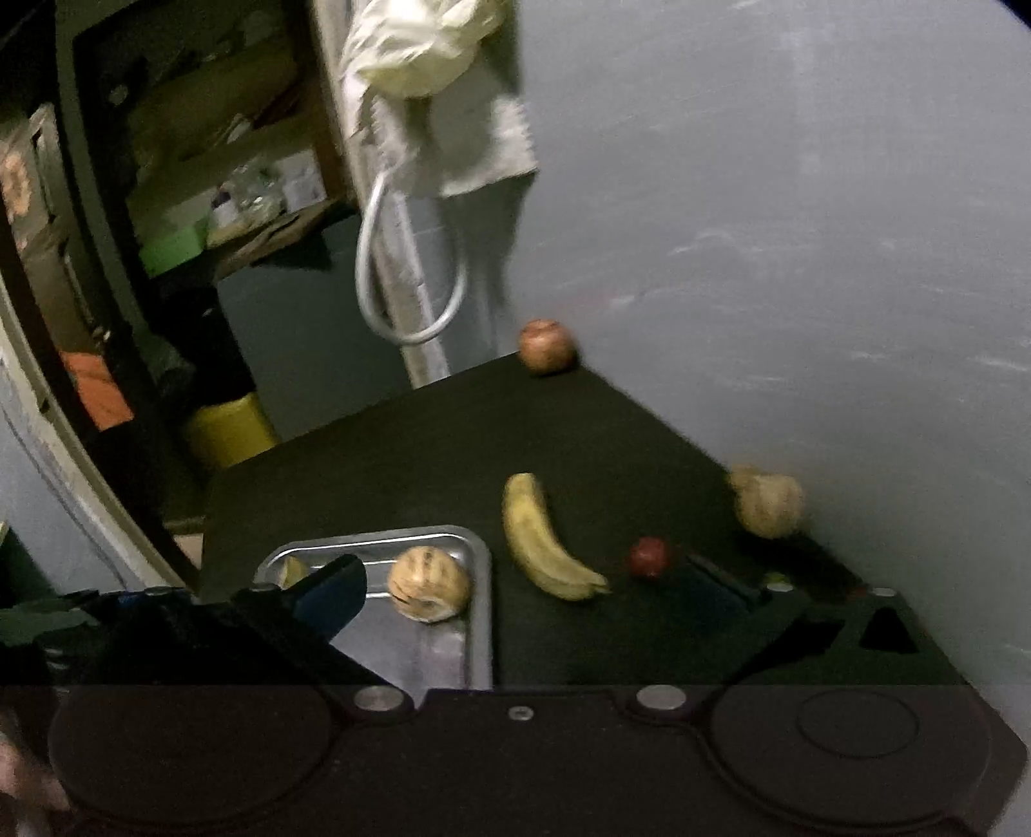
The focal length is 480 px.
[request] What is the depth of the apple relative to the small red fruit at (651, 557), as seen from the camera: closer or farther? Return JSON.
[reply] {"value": "farther"}
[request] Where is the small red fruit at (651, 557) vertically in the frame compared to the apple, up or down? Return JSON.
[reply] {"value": "down"}
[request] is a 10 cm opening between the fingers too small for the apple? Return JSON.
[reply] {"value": false}
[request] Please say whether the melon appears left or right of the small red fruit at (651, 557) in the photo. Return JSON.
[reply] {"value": "left"}
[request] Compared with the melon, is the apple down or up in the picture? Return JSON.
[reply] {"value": "up"}
